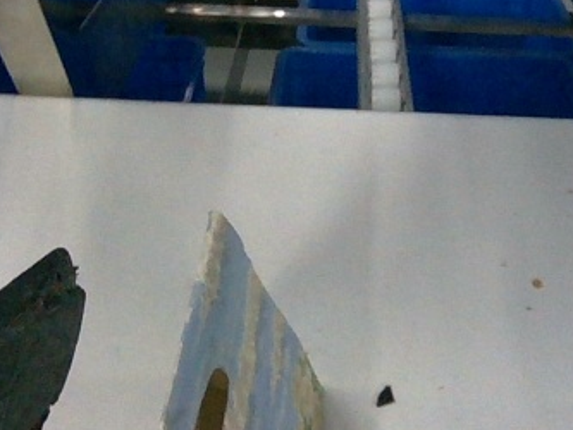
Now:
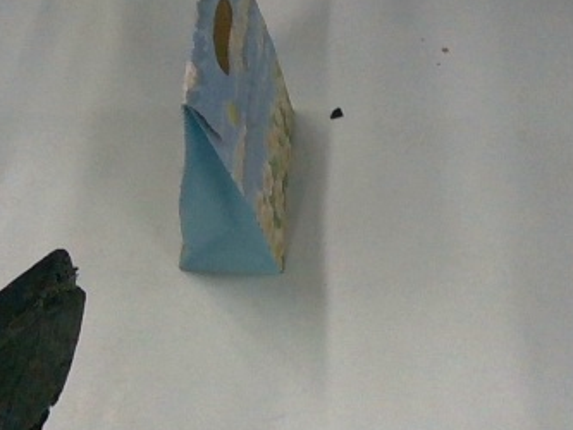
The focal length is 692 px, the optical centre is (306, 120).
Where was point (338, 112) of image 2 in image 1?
[387, 395]
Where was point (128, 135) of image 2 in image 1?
[82, 425]
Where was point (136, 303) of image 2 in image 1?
out of view
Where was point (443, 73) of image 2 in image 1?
[535, 324]
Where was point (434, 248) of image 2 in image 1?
out of view
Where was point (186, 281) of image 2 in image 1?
out of view
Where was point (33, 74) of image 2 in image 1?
out of view
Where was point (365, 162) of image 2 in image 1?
out of view
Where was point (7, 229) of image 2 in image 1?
out of view
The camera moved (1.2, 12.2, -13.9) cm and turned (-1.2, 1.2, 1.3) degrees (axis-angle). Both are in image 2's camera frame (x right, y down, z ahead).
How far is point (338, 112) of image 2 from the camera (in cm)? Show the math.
Match in image 1: (387, 395)
Lens distortion: small
With the camera's turn undone = (387, 395) rotated by (1.2, -1.2, -1.3) degrees = (378, 376)
Shift in y = 376 - 112 = 264 px
Pixels from centre = 376 - 120 = 256 px
Depth = (focal length * move down - pixels from centre * move ahead) / shift = (692 * 12.2 - 256 * (-13.9)) / 264 = (8442.4 - (-3558.4)) / 264 = 12000.8 / 264 = 45.5 cm
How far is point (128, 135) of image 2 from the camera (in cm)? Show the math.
Match in image 1: (82, 425)
Lens distortion: small
With the camera's turn undone = (82, 425) rotated by (1.2, -1.2, -1.3) degrees = (75, 415)
Shift in y = 415 - 135 = 280 px
Pixels from centre = 415 - 120 = 295 px
Depth = (focal length * move down - pixels from centre * move ahead) / shift = (692 * 12.2 - 295 * (-13.9)) / 280 = (8442.4 - (-4100.5)) / 280 = 12542.9 / 280 = 44.8 cm
